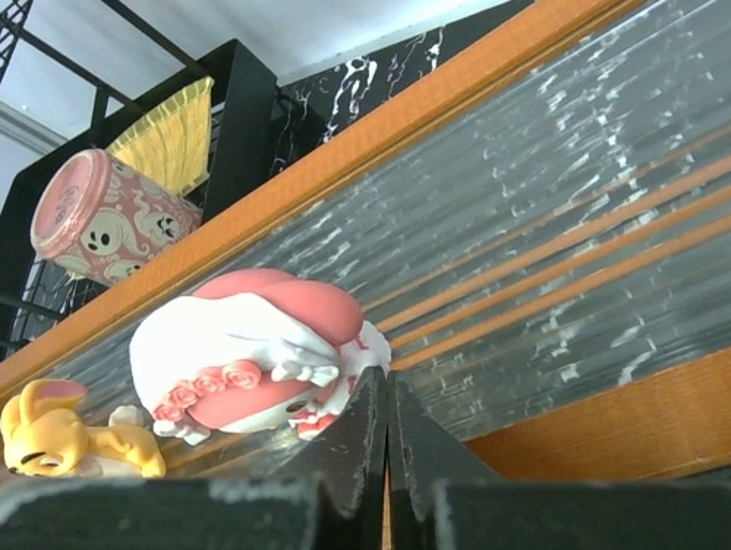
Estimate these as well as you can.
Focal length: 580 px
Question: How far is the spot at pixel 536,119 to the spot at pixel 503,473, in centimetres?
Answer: 12.3 cm

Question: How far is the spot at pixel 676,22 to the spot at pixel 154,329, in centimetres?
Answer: 15.8 cm

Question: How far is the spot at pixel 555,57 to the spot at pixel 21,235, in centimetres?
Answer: 72.9 cm

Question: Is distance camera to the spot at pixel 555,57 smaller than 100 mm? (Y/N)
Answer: N

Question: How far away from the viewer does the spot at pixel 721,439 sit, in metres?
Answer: 0.102 m

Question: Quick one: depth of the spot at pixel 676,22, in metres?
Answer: 0.156 m

